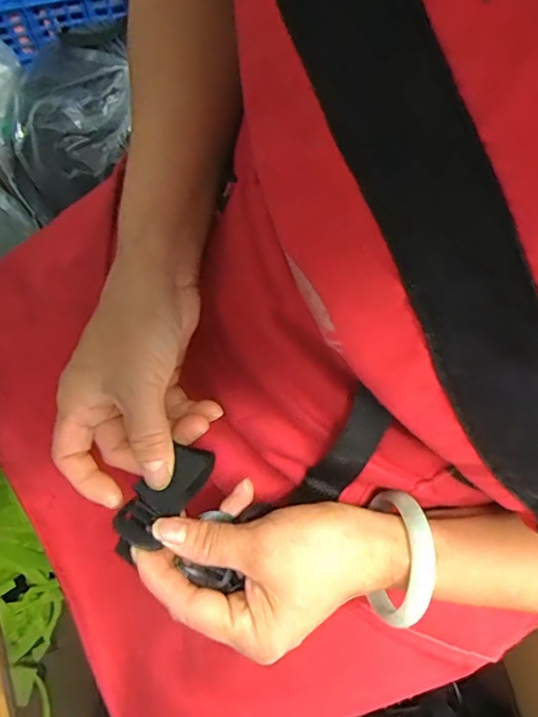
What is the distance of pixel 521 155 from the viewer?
0.15 meters

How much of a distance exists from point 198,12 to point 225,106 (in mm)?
56

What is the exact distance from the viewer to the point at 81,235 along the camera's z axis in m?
0.39

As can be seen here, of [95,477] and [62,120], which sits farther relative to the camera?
[62,120]

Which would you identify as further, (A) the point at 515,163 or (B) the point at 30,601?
(B) the point at 30,601

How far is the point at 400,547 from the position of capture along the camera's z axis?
0.850ft

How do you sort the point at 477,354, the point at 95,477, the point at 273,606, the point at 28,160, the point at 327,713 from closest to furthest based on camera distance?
the point at 477,354 < the point at 273,606 < the point at 95,477 < the point at 327,713 < the point at 28,160

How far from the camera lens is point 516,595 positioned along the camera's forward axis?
0.26 m

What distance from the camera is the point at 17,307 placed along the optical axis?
1.321ft

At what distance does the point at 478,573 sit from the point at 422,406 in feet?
0.36

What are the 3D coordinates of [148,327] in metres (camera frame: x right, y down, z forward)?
(-0.062, -0.016, 0.261)

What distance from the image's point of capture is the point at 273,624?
0.24 metres

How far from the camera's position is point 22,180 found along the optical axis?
0.89 meters

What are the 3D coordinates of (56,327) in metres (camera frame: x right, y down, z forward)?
(-0.167, -0.024, 0.396)

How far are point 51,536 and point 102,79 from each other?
67.2 cm

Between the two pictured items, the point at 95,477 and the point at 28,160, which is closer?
the point at 95,477

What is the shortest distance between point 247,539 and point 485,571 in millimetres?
122

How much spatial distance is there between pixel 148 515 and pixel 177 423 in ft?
0.17

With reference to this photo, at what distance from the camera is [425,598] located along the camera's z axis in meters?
0.25

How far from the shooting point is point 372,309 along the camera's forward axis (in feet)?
0.65

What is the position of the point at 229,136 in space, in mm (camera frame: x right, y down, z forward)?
(-24, -139, 315)

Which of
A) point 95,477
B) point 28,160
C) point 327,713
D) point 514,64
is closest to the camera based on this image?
point 514,64

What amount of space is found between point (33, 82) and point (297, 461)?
0.77 metres
